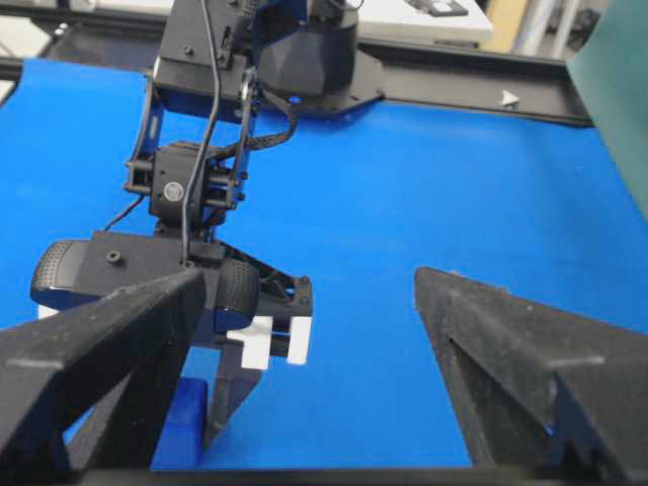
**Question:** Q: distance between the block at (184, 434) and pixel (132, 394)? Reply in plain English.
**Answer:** About 23.7 centimeters, straight-line.

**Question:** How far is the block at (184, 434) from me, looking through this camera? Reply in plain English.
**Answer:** Its depth is about 34.9 centimeters.

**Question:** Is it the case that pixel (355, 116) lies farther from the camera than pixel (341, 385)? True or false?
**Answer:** true

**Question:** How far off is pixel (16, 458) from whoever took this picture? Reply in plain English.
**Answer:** It's roughly 7.7 centimeters from the lens.

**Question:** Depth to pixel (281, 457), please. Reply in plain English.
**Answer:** Pixel (281, 457) sits about 41.6 centimeters away.

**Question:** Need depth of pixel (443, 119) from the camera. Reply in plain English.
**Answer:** Looks like 73.8 centimeters.

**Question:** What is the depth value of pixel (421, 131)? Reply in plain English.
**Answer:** The depth is 71.7 centimeters.

